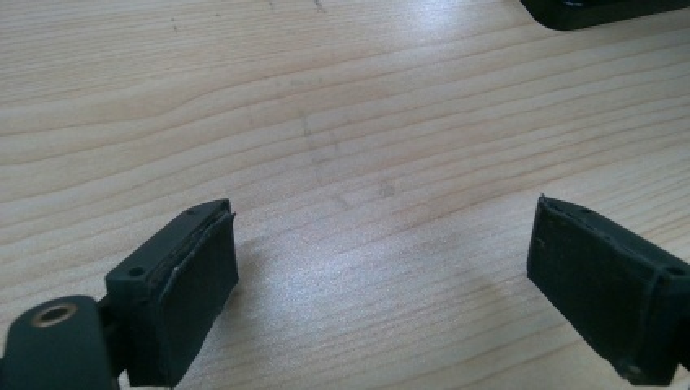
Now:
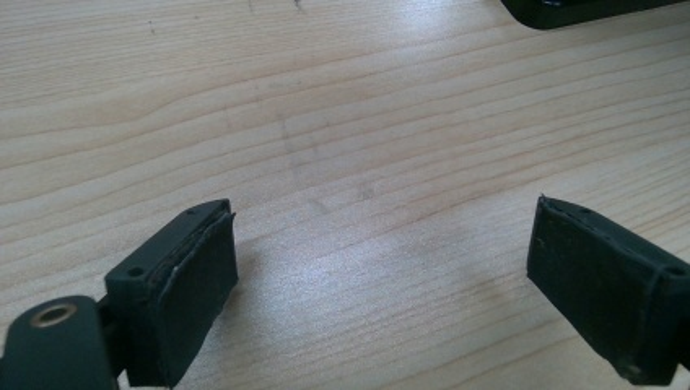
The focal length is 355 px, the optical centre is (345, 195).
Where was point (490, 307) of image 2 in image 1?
[511, 305]
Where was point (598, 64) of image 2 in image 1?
[617, 64]
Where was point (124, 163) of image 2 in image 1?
[149, 157]
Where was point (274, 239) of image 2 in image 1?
[296, 234]
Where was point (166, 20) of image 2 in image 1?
[189, 17]
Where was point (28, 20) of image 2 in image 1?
[55, 16]
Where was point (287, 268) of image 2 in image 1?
[310, 263]
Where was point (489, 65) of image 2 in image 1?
[508, 65]
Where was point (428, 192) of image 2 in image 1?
[449, 190]
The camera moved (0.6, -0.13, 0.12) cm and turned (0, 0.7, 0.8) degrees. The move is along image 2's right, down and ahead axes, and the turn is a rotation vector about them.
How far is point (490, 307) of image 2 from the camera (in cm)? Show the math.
Match in image 1: (511, 305)
Lens distortion: small
With the camera's turn undone = (511, 305) rotated by (0, -0.7, -0.8) degrees = (507, 302)
Shift in x = 507 - 490 = 17 px
Pixels from centre = 507 - 345 = 162 px
Depth = (focal length * move right - pixels from centre * move ahead) / shift = (355 * 0.6 - 162 * 0.12) / 17 = (213 - 19.44) / 17 = 193.56 / 17 = 11.4 cm
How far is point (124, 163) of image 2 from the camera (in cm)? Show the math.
Match in image 1: (149, 157)
Lens distortion: small
With the camera's turn undone = (149, 157) rotated by (0, -0.7, -0.8) degrees = (143, 160)
Shift in x = 143 - 124 = 19 px
Pixels from centre = 143 - 345 = -202 px
Depth = (focal length * move right - pixels from centre * move ahead) / shift = (355 * 0.6 - (-202) * 0.12) / 19 = (213 - (-24.24)) / 19 = 237.24 / 19 = 12.5 cm
